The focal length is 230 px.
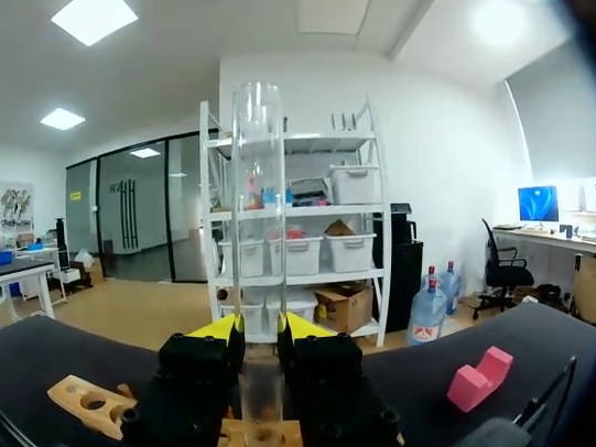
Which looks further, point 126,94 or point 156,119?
point 156,119

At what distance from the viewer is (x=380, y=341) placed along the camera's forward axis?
1430 millimetres

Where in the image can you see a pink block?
(477, 379)

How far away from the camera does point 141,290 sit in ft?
8.472

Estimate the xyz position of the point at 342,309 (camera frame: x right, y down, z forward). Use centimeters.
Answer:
(29.0, 54.3, 139.3)

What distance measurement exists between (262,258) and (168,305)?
2711 millimetres

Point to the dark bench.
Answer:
[548,338]

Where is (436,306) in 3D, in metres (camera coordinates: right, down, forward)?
(0.920, 0.521, 1.251)

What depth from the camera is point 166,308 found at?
6.966ft

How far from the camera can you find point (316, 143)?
156.1 cm

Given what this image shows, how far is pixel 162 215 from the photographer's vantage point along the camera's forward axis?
2.980 metres

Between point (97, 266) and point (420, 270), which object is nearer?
point (420, 270)

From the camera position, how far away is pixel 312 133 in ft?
4.621

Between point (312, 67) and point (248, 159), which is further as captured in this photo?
point (312, 67)

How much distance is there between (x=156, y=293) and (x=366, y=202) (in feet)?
8.929

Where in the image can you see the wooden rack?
(90, 402)

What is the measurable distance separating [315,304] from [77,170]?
4.748 meters

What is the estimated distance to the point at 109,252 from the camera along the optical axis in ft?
9.682

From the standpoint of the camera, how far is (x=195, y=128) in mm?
2864

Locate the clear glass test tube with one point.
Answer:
(259, 195)

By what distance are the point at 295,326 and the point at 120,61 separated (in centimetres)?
271.4
